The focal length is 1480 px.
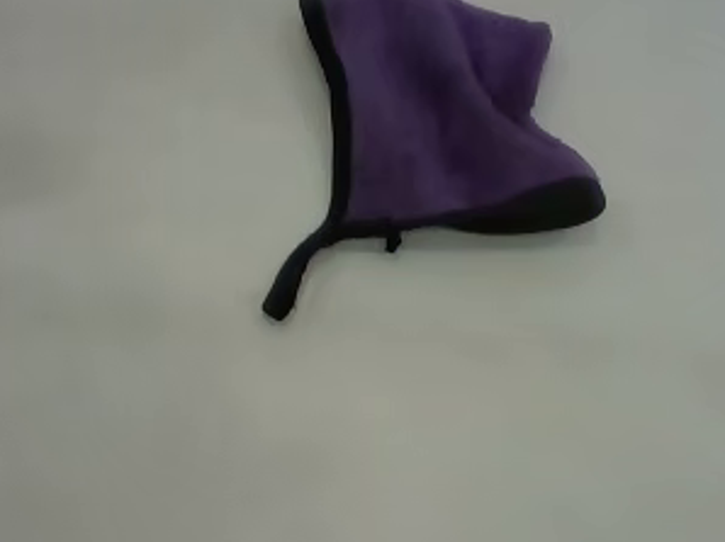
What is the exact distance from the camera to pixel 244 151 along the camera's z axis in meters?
0.596

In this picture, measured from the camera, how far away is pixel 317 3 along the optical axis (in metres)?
0.619

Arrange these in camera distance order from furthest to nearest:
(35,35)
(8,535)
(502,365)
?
(35,35)
(502,365)
(8,535)

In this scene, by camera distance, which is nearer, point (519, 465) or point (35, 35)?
point (519, 465)

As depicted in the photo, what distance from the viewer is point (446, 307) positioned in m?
0.557

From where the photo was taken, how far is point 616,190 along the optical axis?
59.1 cm

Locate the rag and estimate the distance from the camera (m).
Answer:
(448,110), 0.587 m

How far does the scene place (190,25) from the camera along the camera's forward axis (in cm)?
63.3

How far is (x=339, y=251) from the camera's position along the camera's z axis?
1.870ft

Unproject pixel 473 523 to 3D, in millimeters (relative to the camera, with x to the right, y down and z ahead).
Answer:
(38, 88, 507)

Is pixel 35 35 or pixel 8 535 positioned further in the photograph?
pixel 35 35

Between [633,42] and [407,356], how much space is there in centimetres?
18.5

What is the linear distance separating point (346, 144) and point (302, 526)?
0.160 m

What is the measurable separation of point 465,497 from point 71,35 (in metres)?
0.263

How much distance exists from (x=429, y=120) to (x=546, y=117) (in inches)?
2.09

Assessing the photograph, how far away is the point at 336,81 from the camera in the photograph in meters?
0.602

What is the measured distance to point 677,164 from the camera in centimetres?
60.0

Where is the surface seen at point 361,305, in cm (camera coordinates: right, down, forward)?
(0.0, 1.3, 55.6)
